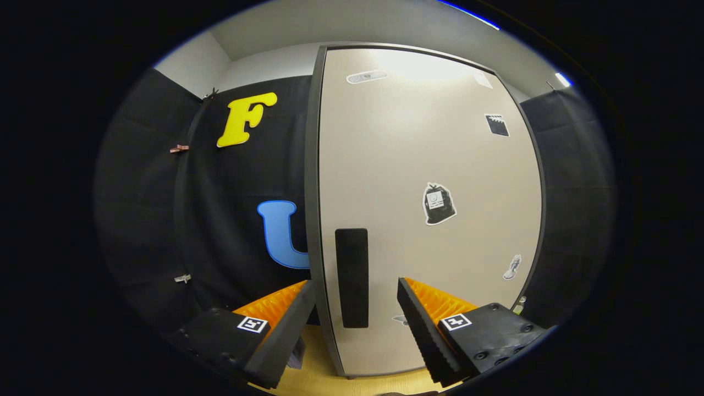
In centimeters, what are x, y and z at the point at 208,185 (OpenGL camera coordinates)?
(-64.1, 10.0, -58.0)

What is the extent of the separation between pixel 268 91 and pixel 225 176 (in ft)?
1.59

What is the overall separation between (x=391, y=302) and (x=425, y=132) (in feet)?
0.79

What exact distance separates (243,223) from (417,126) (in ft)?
2.29

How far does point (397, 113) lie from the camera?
19.1 cm

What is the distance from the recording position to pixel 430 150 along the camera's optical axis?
190 mm

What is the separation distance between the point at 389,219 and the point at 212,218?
2.480 ft

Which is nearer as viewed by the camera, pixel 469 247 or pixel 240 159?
pixel 469 247

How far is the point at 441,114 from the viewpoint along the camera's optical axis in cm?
18.9

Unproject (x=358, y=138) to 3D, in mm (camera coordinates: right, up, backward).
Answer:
(2, 87, -191)

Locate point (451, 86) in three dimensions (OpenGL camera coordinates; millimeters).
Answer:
(146, 209, -188)

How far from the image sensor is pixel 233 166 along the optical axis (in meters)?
0.60

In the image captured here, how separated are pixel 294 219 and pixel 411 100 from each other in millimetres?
577

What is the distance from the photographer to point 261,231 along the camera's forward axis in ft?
2.04

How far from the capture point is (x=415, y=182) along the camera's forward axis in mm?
191

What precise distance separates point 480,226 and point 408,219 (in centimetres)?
10.3

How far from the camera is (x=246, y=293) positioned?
0.60 m

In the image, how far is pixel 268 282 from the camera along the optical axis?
0.61 m

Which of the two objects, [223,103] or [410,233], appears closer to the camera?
[410,233]

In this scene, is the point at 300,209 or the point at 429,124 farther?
the point at 300,209

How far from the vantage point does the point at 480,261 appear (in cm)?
19.0
